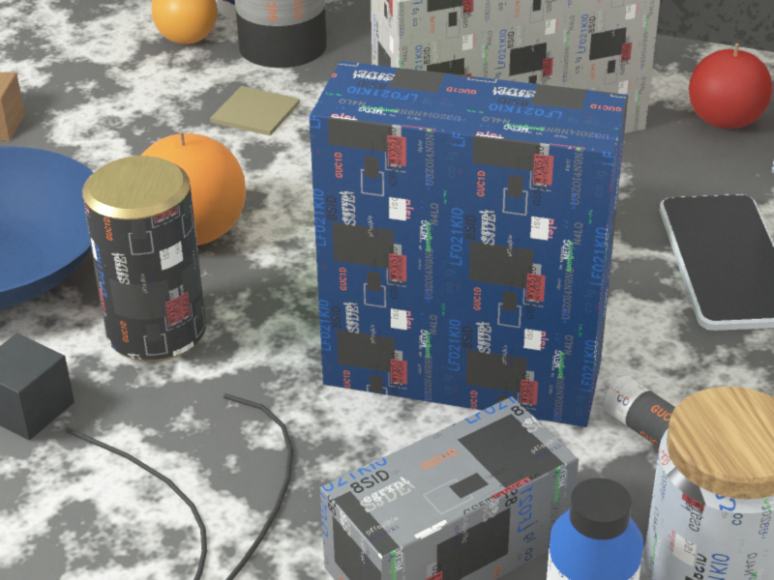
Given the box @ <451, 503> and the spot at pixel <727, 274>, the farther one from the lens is the spot at pixel <727, 274>.
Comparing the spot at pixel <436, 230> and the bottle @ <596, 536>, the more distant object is the spot at pixel <436, 230>.
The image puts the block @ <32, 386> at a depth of 90.2cm.
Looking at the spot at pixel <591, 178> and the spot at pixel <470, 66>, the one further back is the spot at pixel <470, 66>.
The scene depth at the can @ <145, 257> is 91.7cm.
